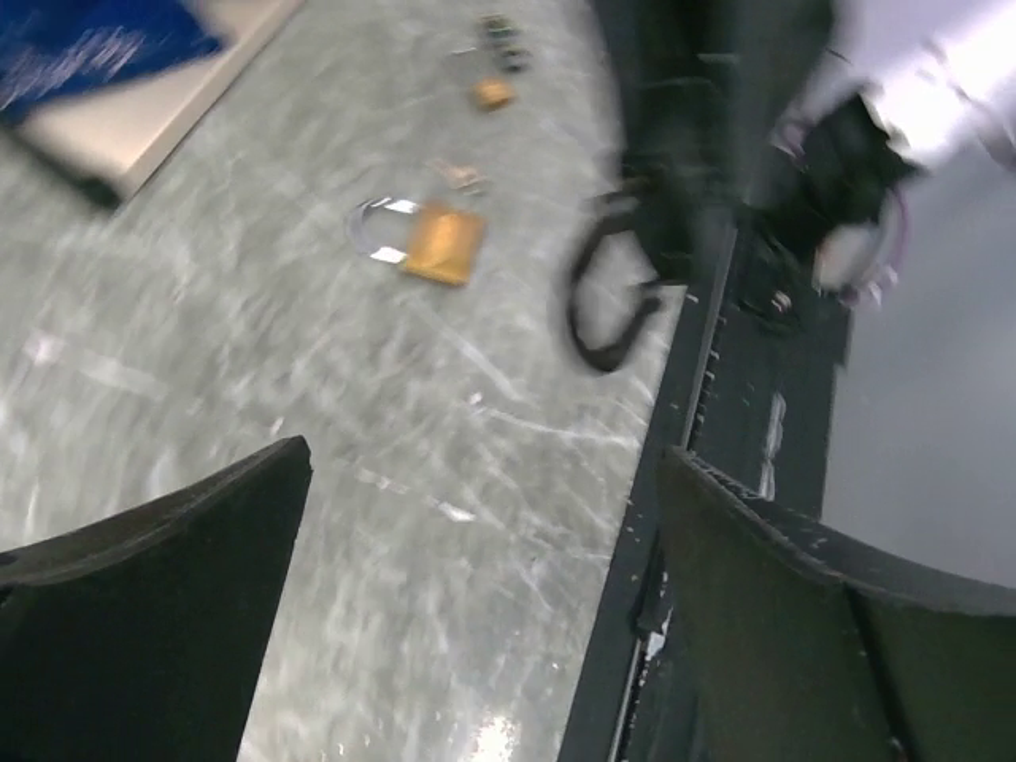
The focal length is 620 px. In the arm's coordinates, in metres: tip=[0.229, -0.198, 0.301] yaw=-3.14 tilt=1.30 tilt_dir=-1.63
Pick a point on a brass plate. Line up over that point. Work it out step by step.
Brass plate: pixel (450, 234)
Spot straight below the gripper: (410, 582)
Offset right in the image ≈ 0.010 m
Offset up in the image ≈ 0.264 m
Image right, in the arm's axes = (cos(yaw), sin(yaw)) = (cos(-3.14), sin(-3.14)) = (-1.000, -0.002)
Image up, in the arm's axes = (-sin(yaw), cos(yaw)) = (0.002, -1.000)
Move = offset right × image right + offset up × image up = 0.010 × (-1.000, -0.002) + 0.264 × (0.002, -1.000) = (-0.009, -0.264) m
Goal = tip + move = (0.229, -0.198) + (-0.009, -0.264) = (0.220, -0.462) m
Distance to move = √((-0.009)² + (-0.264)²) = 0.264 m
Lined up before moving (within 0.02 m)? 0.264 ≥ 0.02, so no
